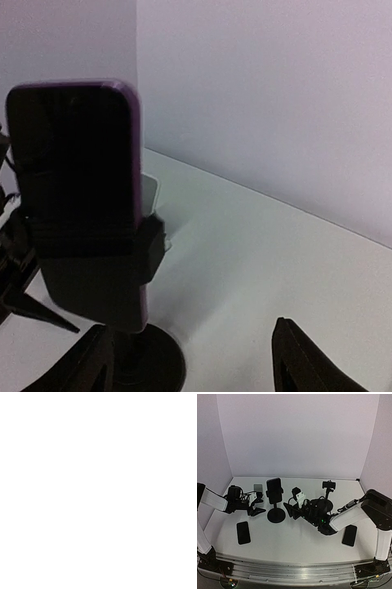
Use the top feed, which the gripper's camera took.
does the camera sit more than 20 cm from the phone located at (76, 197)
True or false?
False

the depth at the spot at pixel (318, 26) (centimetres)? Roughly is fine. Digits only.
38

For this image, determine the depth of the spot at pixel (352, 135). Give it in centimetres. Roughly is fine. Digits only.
43

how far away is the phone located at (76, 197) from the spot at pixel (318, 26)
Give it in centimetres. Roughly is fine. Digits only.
46

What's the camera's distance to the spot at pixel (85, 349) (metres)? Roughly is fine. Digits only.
0.07

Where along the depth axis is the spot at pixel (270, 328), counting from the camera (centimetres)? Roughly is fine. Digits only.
30

